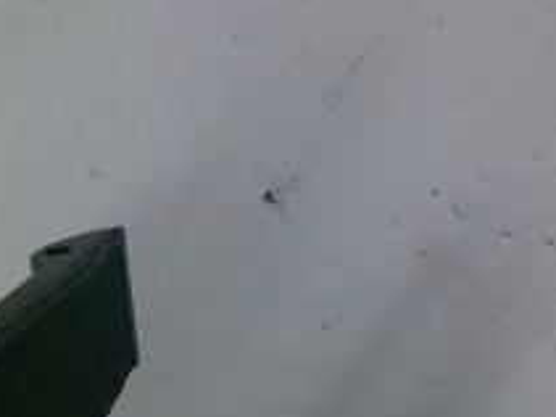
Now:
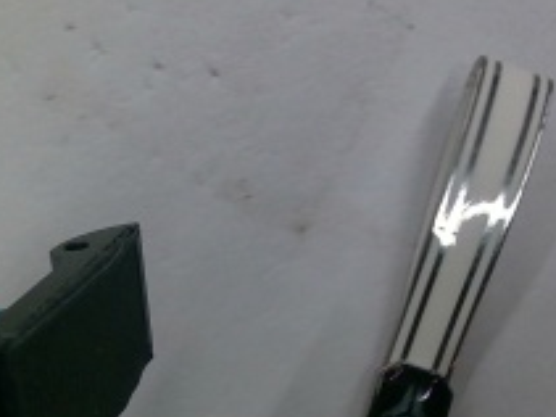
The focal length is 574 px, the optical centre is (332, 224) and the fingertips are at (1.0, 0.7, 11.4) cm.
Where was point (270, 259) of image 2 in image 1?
out of view
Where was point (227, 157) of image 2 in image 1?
out of view
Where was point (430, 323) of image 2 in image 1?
out of view
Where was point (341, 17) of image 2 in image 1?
out of view
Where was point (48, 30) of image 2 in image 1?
[418, 194]
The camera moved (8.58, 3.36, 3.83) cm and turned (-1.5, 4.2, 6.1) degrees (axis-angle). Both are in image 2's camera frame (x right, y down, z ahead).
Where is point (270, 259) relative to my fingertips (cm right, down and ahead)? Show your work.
Same point in image 1: out of view, so can't triangulate
Estimated depth ≈ 13.6 cm
Right of the camera = (x − centre x) × depth / focal length = (270 − 332) × 13.6 / 574 = -1.5 cm
Down from the camera = (y − centre y) × depth / focal length = (259 − 224) × 13.6 / 574 = 0.8 cm
From the fingertips = (right, down, depth) − fingertips = (-1.5, 0.8, 13.6) − (1.0, 0.7, 11.4) = (-2.5, 0.1, 2.2) cm
If I closed now, would that point be between the fingertips? no
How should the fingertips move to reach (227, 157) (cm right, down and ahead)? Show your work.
Same point in image 1: out of view, so can't triangulate
Estimated depth ≈ 14.1 cm
Right of the camera = (x − centre x) × depth / focal length = (227 − 332) × 14.1 / 574 = -2.6 cm
Down from the camera = (y − centre y) × depth / focal length = (157 − 224) × 14.1 / 574 = -1.6 cm
From the fingertips = (right, down, depth) − fingertips = (-2.6, -1.6, 14.1) − (1.0, 0.7, 11.4) = (-3.6, -2.3, 2.7) cm
If I closed now, would that point be between the fingertips? no
